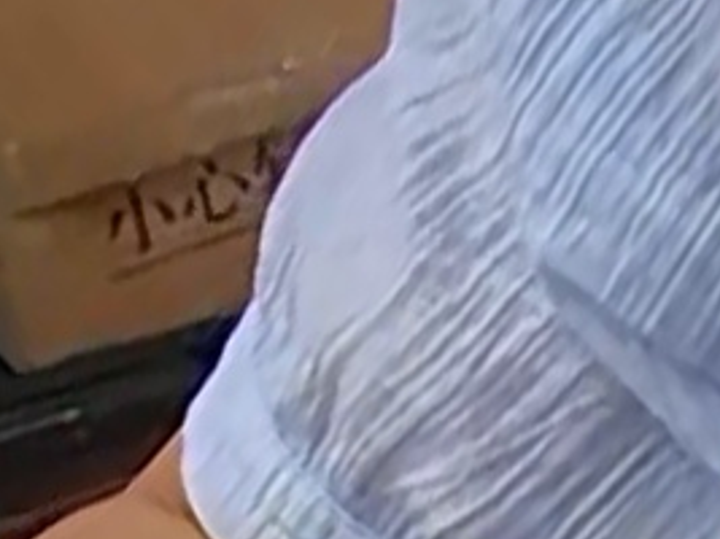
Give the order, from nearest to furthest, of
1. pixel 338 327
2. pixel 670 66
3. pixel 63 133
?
pixel 670 66 → pixel 338 327 → pixel 63 133

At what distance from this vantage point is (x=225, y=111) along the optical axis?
767 millimetres

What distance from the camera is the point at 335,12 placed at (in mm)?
784

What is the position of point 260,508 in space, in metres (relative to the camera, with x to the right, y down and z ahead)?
(-0.018, 0.043, 0.346)

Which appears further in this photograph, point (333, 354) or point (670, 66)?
point (333, 354)

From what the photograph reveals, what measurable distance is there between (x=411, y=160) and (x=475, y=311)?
0.089 ft

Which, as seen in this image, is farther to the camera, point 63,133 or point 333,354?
point 63,133

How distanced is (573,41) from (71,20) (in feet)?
1.535

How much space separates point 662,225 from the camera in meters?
0.287

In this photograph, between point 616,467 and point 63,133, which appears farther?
point 63,133

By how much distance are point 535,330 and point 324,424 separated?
0.135ft

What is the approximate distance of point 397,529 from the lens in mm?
330

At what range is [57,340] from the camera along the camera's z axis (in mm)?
751

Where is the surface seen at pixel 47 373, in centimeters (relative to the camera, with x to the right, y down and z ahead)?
(-12.3, 4.1, 74.7)

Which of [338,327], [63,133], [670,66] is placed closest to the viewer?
[670,66]

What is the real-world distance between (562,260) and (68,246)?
47.1 centimetres

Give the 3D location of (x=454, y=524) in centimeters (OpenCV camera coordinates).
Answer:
(1.5, 4.2, 31.4)

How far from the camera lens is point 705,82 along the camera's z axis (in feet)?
0.933

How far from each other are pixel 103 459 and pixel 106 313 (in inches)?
2.31

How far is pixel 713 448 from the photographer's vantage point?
29.9 cm

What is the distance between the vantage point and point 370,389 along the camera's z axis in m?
0.316

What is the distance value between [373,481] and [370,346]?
0.082 ft

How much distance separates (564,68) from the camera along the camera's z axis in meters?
0.292
